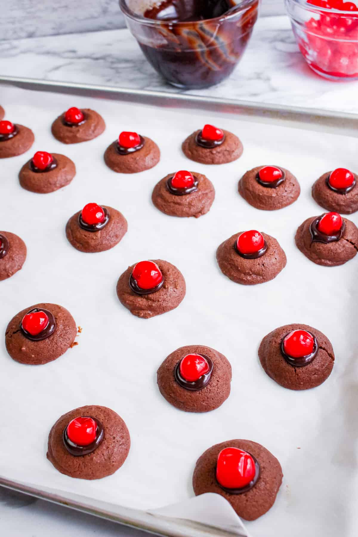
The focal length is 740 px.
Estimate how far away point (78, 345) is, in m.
0.458
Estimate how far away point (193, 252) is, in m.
0.502
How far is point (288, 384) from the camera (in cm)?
42.4
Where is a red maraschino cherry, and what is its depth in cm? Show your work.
Pixel: (234, 468)
Endpoints: (229, 447), (239, 488)
Span in pixels = √((239 - 229)² + (488 - 447)²) = 42 px
True span ≈ 2.1 cm
Distance = focal length × true span / span in pixels = 740 × 2.1 / 42 = 37.0 cm
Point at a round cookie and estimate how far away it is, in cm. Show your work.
Pixel: (251, 497)
Endpoints: (196, 465), (277, 491)
Span in pixels = √((277 - 196)² + (491 - 465)²) = 85 px
True span ≈ 4.4 cm
Distance = focal length × true span / span in pixels = 740 × 4.4 / 85 = 38.3 cm
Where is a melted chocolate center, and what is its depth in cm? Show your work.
Pixel: (247, 486)
Endpoints: (228, 492), (259, 467)
Span in pixels = √((259 - 228)² + (492 - 467)²) = 40 px
True span ≈ 2.0 cm
Distance = focal length × true span / span in pixels = 740 × 2.0 / 40 = 37.0 cm
